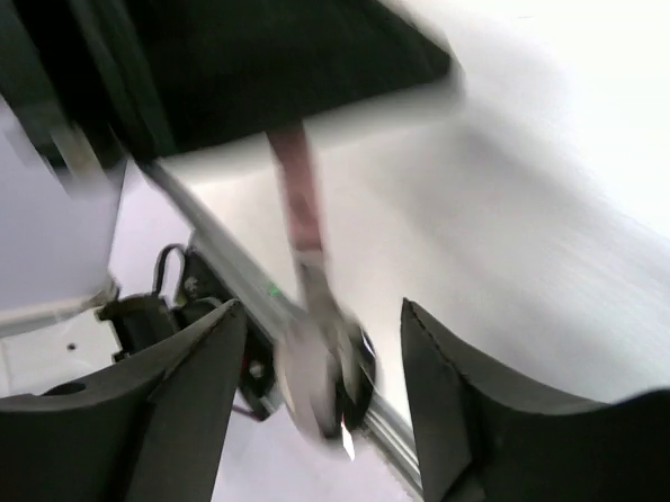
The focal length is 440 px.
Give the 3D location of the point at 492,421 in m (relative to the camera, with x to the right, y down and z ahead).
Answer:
(0.023, 0.025, 0.062)

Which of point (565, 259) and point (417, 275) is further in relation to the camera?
point (417, 275)

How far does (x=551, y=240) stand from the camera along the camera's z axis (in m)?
0.284

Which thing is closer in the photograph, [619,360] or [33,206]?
[619,360]

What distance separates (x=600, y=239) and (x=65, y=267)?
745 mm

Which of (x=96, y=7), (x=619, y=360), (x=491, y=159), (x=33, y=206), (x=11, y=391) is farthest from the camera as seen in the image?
(x=33, y=206)

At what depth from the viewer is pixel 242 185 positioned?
0.492 meters

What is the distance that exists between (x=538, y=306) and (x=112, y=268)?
691 millimetres

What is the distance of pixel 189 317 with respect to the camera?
19.22 inches

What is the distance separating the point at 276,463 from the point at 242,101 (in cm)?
49.3

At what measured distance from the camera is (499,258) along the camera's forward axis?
1.012 ft

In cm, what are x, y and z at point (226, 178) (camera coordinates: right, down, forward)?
(-12.4, -8.3, 51.2)

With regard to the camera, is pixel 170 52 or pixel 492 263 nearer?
pixel 170 52

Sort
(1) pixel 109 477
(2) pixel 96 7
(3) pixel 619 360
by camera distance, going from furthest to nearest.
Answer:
(3) pixel 619 360 > (2) pixel 96 7 > (1) pixel 109 477

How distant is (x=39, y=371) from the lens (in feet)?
1.190

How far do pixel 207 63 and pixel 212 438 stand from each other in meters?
0.092

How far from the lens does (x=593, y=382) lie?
27.6cm

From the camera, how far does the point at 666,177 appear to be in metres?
0.240

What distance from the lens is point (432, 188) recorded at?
13.26 inches

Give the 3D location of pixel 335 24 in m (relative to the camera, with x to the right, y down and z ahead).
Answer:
(0.000, -0.055, 0.108)

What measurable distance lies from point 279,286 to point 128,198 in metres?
0.347

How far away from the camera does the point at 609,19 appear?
250mm

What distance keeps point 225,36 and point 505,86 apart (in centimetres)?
24.4
